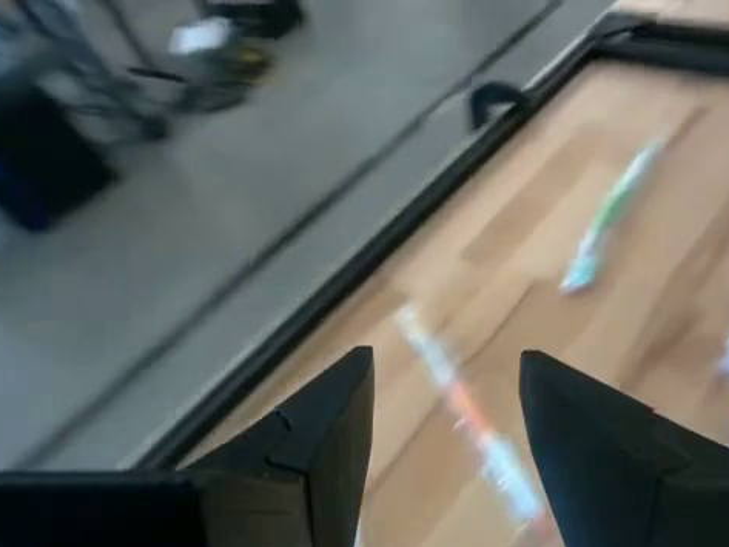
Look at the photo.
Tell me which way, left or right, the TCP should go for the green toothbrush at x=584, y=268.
Right for the green toothbrush at x=584, y=268.
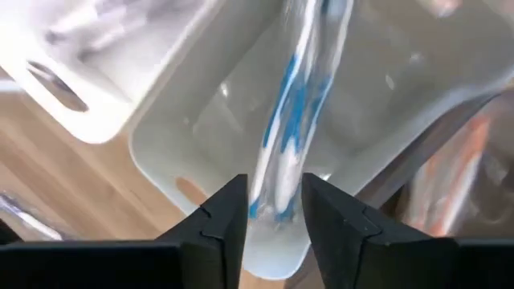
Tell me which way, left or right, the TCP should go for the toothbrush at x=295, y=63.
Right for the toothbrush at x=295, y=63.
